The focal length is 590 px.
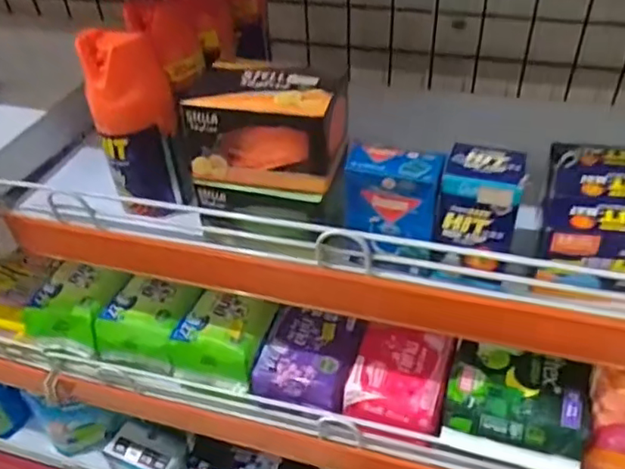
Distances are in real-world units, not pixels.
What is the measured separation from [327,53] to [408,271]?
1.164ft

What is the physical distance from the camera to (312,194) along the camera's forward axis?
0.424 metres

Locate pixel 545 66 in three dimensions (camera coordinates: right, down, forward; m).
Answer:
(0.251, -0.181, 0.635)

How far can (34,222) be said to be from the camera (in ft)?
1.733

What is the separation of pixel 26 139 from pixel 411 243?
1.230ft

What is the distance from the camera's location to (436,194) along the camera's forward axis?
390 mm

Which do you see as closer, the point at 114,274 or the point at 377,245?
the point at 377,245

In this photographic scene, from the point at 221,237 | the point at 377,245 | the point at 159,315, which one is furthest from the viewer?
the point at 159,315

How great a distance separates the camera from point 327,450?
71.4 centimetres

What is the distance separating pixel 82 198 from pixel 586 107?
21.95 inches

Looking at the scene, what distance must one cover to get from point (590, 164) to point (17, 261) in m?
0.650

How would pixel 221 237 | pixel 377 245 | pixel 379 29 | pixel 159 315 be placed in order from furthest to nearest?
pixel 379 29 → pixel 159 315 → pixel 221 237 → pixel 377 245

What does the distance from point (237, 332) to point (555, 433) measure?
0.948 feet

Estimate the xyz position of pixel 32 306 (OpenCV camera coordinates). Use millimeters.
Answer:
(-293, 75, 616)

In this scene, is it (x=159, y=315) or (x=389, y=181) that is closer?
(x=389, y=181)

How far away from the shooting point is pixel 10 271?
71.8cm

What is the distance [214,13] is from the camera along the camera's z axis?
54.7cm

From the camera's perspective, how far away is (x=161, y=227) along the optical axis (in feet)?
1.689

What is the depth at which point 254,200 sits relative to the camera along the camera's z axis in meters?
0.454

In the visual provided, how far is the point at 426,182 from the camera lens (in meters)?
0.385

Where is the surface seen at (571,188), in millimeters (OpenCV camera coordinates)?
(183, -32, 416)

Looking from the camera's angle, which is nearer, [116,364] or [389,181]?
[389,181]

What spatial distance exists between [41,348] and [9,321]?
0.289 feet
